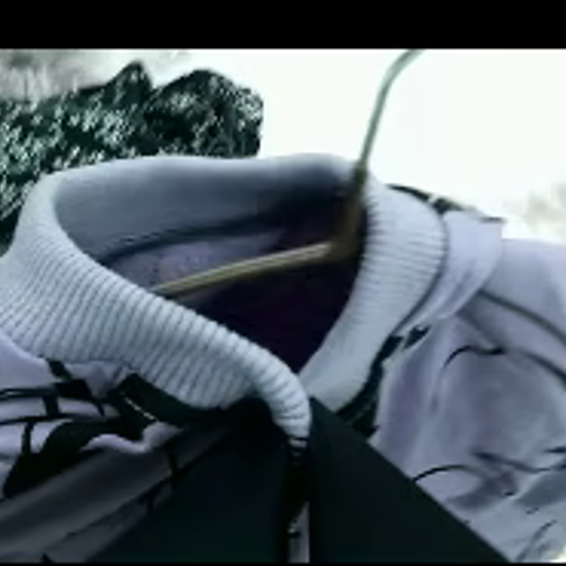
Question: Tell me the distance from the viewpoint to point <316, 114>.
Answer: 0.716 meters

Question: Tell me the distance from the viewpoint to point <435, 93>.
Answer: 0.713 meters

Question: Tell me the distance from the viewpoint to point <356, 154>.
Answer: 0.694 meters

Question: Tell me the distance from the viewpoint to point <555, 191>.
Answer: 0.660 meters

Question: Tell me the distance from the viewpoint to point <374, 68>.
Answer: 0.732 meters

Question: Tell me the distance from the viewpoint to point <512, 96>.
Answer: 0.704 meters

